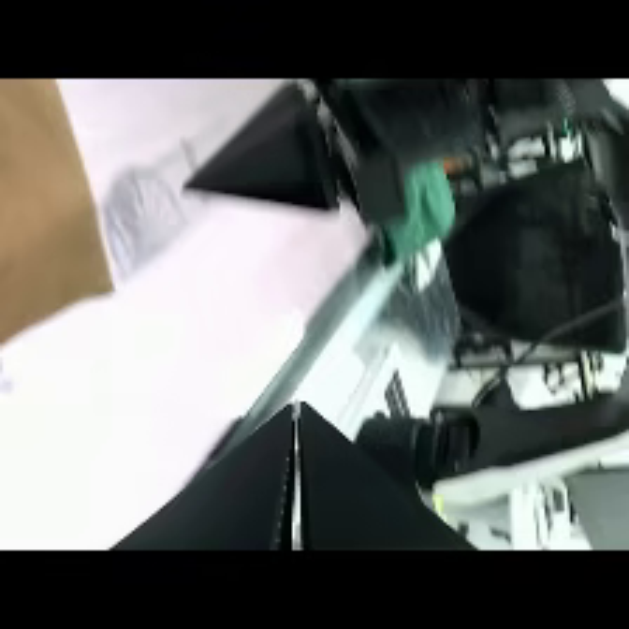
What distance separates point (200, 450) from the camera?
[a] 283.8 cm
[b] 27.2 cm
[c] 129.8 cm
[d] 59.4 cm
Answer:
d
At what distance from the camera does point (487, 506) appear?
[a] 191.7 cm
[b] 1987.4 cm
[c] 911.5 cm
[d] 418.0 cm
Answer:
a
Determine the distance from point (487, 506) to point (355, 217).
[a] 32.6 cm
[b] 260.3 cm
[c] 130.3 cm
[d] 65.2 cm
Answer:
c
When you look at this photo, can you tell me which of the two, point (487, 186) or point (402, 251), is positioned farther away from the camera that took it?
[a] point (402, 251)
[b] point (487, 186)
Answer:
b
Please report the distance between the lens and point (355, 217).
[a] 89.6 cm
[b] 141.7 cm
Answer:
a
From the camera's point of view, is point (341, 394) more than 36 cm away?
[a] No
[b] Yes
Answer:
b
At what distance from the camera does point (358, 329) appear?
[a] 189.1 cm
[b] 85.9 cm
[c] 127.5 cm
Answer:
b
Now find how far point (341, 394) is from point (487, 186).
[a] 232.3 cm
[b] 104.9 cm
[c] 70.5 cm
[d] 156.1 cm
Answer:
b
